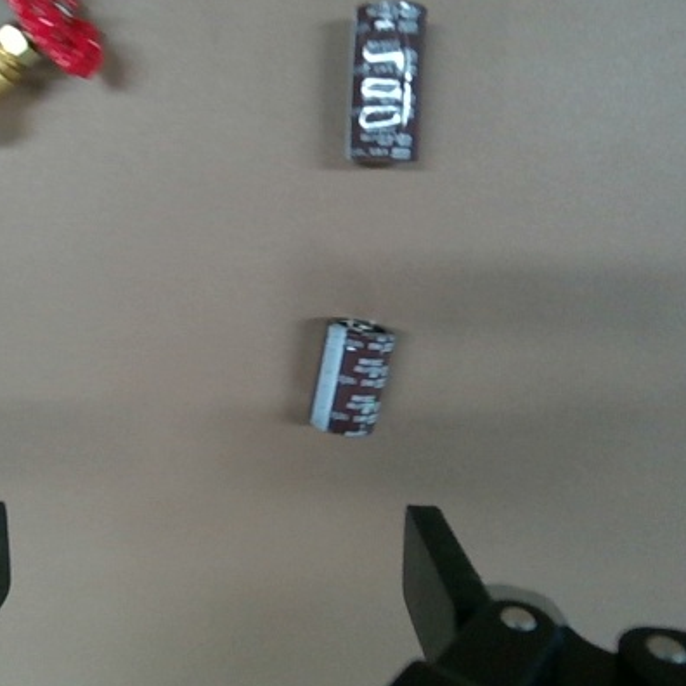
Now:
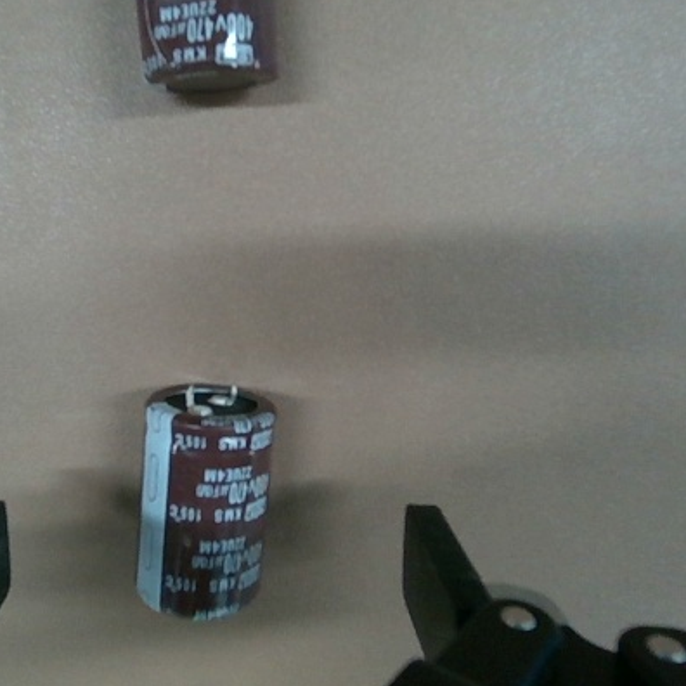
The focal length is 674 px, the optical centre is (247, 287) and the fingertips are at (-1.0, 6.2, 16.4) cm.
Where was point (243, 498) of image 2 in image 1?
[376, 375]
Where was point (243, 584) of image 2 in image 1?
[370, 421]
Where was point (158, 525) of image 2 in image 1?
[331, 385]
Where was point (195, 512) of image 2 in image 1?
[352, 379]
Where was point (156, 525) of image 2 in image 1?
[330, 385]
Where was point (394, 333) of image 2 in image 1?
[471, 314]
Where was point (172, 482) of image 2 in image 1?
[342, 362]
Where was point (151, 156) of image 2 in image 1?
[340, 193]
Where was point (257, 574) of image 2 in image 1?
[377, 418]
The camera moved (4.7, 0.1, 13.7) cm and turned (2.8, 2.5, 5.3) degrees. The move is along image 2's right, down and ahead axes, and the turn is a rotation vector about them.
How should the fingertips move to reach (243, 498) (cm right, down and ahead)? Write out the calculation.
Same point in image 1: (376, 375)
Lens distortion: small
Without the rotation = (376, 375) rotated by (-2.8, -2.5, -5.3) degrees = (356, 397)
Parallax in x = 356 - 243 = 113 px
Pixels from centre = 356 - 247 = 109 px
Depth = (focal length * move right - pixels from centre * move ahead) / parallax = (674 * 4.7 - 109 * 13.7) / 113 = (3167.8 - 1493.3) / 113 = 1674.5 / 113 = 14.8 cm
Right of the camera = (x - centre x) * depth / focal length = (243 - 247) * 14.8 / 674 = -0.1 cm
Down from the camera = (y - centre y) * depth / focal length = (498 - 287) * 14.8 / 674 = 4.6 cm
From the fingertips = (right, down, depth) - fingertips = (-0.1, 4.6, 14.8) - (-1.0, 6.2, 16.4) = (0.9, -1.6, -1.6) cm
Between the fingers? maybe
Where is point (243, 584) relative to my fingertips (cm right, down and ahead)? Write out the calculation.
Same point in image 1: (370, 421)
Lens distortion: small
Without the rotation = (370, 421) rotated by (-2.8, -2.5, -5.3) degrees = (354, 444)
Parallax in y = 444 - 584 = -140 px
Pixels from centre = 444 - 287 = 157 px
Depth = (focal length * move down - pixels from centre * move ahead) / parallax = (674 * 0.1 - 157 * 13.7) / (-140) = (67.4 - 2150.9) / (-140) = -2083.5 / (-140) = 14.9 cm
Right of the camera = (x - centre x) * depth / focal length = (243 - 247) * 14.9 / 674 = -0.1 cm
Down from the camera = (y - centre y) * depth / focal length = (584 - 287) * 14.9 / 674 = 6.6 cm
From the fingertips = (right, down, depth) - fingertips = (-0.1, 6.6, 14.9) - (-1.0, 6.2, 16.4) = (0.9, 0.4, -1.5) cm
Between the fingers? yes
